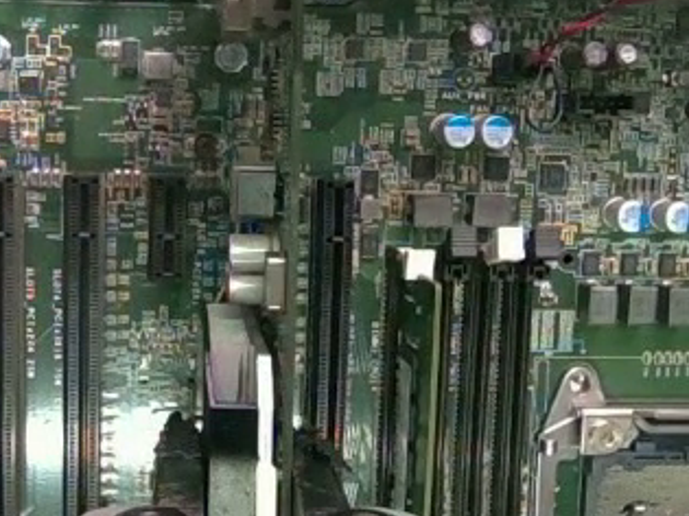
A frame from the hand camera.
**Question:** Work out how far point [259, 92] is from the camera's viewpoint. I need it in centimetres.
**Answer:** About 21.2 centimetres.

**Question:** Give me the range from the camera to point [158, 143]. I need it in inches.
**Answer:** 8.2 inches, roughly.

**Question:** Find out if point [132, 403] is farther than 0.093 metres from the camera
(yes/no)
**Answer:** Yes.

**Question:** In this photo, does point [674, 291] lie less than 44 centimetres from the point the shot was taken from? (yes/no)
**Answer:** Yes.

